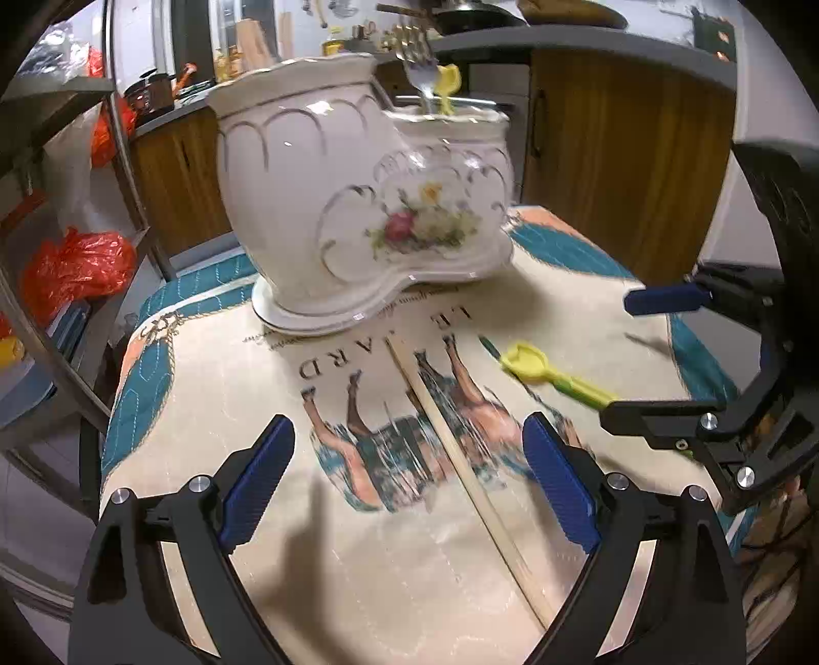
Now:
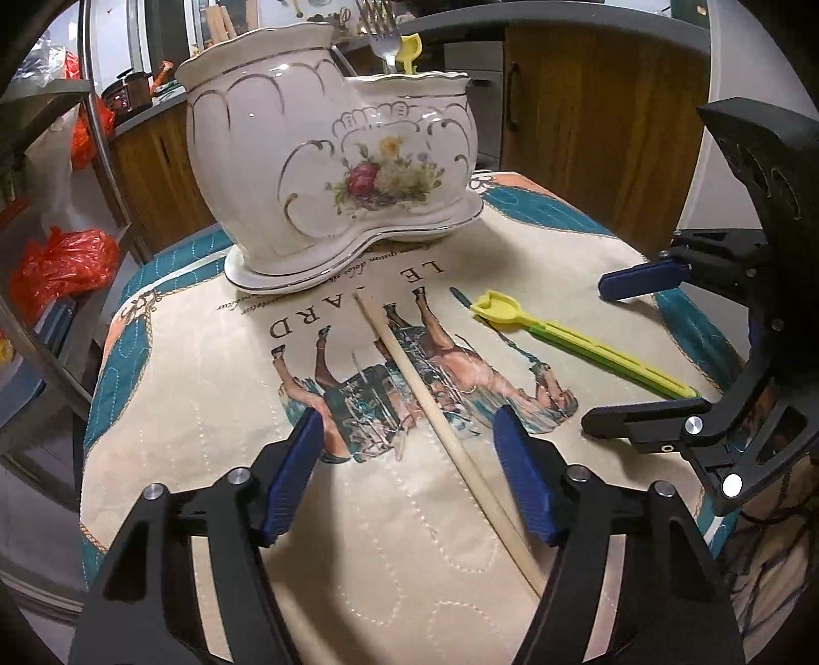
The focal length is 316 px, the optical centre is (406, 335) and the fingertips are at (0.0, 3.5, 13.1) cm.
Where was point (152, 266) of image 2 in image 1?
[174, 286]
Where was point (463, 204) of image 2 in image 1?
[494, 250]
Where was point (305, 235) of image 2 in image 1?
[340, 279]
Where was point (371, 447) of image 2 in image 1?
[402, 497]
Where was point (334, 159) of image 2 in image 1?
[374, 205]
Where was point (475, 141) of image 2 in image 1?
[511, 187]
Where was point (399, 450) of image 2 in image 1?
[429, 502]
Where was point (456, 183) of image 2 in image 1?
[491, 231]
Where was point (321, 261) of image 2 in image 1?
[354, 304]
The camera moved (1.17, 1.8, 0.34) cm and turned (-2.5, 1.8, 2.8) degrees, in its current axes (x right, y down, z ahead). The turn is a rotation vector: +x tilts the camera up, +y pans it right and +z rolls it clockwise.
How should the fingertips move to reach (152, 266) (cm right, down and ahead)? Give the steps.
In image 1: (174, 286)
Lens distortion: too large to triangulate
Estimated depth ≈ 20.4 cm
Right of the camera ≈ -22.0 cm
Down from the camera ≈ -6.0 cm
From the fingertips = (right, down, depth) - fingertips = (-22.0, -6.0, 20.4) - (0.0, 3.5, 13.1) = (-22.0, -9.5, 7.3) cm
If I closed now, would that point be between the fingertips? no
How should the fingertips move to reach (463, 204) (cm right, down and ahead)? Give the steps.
In image 1: (494, 250)
Lens distortion: too large to triangulate
Estimated depth ≈ 19.9 cm
Right of the camera ≈ 3.9 cm
Down from the camera ≈ -8.8 cm
From the fingertips = (right, down, depth) - fingertips = (3.9, -8.8, 19.9) - (0.0, 3.5, 13.1) = (3.9, -12.3, 6.8) cm
If I closed now, would that point be between the fingertips? no
